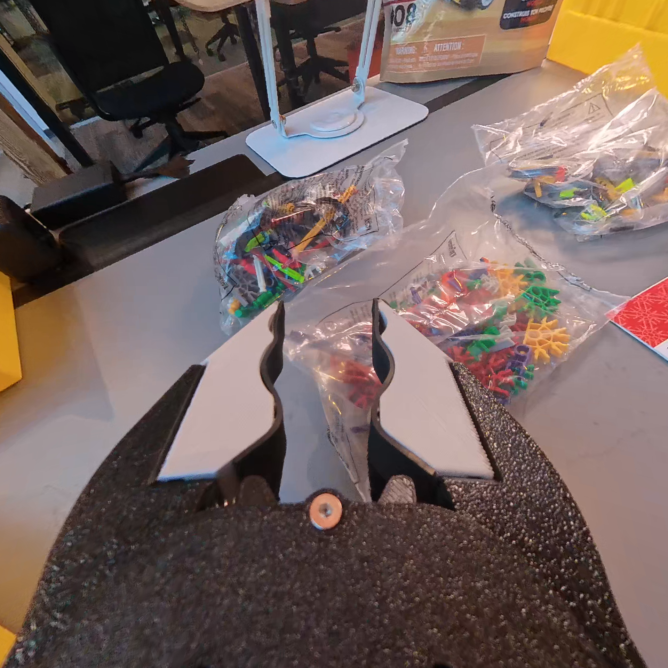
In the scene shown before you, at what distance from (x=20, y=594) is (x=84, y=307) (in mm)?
217

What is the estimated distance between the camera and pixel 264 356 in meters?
0.097

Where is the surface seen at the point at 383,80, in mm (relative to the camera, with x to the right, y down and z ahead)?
(79, -409, 452)

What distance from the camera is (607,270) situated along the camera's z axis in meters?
0.213

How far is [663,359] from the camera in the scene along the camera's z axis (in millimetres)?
174

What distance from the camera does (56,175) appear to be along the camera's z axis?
1.759 metres

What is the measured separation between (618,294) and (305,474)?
9.88 inches

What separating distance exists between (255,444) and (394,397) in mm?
40

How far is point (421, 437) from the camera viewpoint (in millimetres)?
70

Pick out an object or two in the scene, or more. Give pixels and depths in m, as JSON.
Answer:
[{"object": "tan cardboard box", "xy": [470, 36], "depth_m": 0.378}, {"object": "grey table", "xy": [126, 361], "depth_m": 0.230}]

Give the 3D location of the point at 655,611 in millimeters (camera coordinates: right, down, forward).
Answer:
(138, 119, 120)

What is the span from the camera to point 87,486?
0.064m

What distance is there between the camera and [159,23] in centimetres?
226.3

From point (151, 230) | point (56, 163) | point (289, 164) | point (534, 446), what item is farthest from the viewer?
point (56, 163)

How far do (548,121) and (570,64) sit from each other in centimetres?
25.6

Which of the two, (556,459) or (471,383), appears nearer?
(471,383)

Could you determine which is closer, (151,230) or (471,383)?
(471,383)

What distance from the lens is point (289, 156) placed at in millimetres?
365
